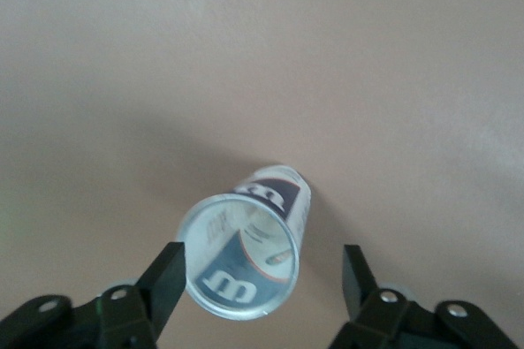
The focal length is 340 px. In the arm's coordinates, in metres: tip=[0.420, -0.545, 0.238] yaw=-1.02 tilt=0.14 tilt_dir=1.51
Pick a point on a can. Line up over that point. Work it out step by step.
Can: at (224, 221)
Where the gripper would land: (284, 227)
Offset right in the image ≈ -0.033 m
Offset up in the image ≈ 0.012 m
Image right, in the arm's axes = (cos(yaw), sin(yaw)) = (cos(-1.02), sin(-1.02)) = (0.523, -0.852)
Image up, in the arm's axes = (-sin(yaw), cos(yaw)) = (0.852, 0.523)
Move = offset right · image right + offset up · image up = -0.033 · (0.523, -0.852) + 0.012 · (0.852, 0.523) = (-0.007, 0.034) m
New position = tip + move = (0.420, -0.545) + (-0.007, 0.034) = (0.413, -0.511) m
Distance to move = √((-0.007)² + 0.034²) = 0.035 m
Lined up already (within 0.02 m)? 0.035 ≥ 0.02, so no
